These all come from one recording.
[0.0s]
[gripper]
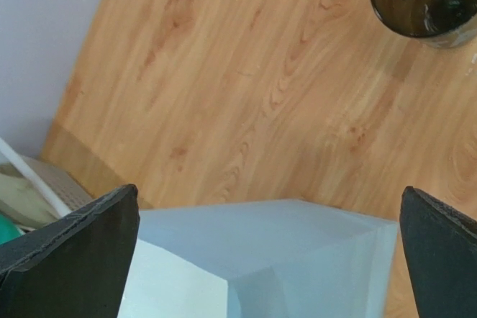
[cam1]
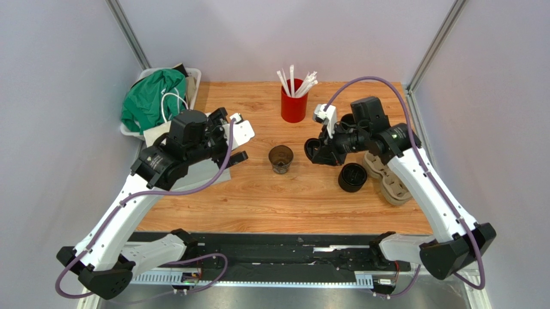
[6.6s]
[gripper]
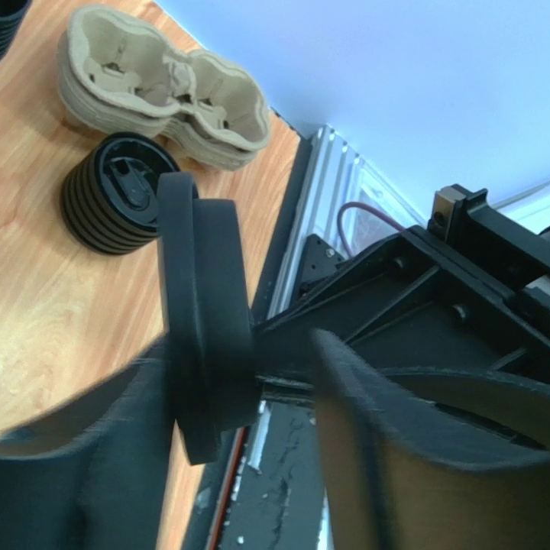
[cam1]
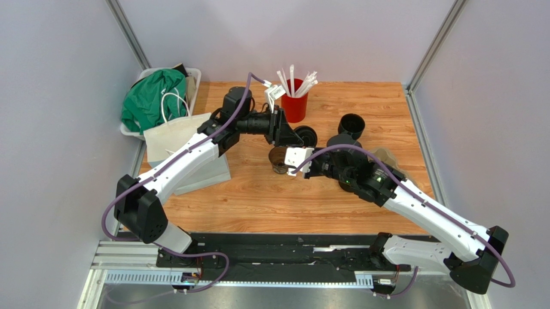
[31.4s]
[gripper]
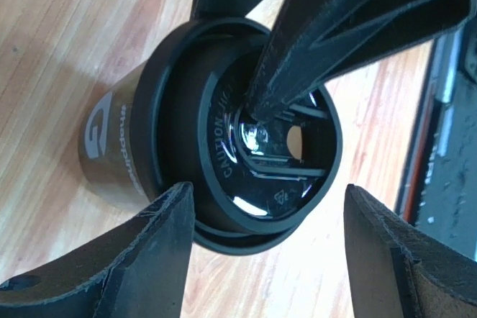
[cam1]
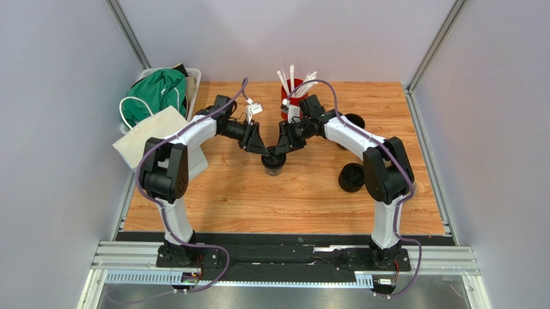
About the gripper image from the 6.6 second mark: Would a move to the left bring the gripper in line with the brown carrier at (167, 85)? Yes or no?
yes
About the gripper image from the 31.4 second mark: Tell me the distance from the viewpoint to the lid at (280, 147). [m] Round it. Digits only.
0.17
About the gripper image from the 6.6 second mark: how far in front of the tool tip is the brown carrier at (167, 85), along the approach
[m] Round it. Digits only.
0.35
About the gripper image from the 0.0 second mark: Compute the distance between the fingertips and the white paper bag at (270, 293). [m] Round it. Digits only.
0.10
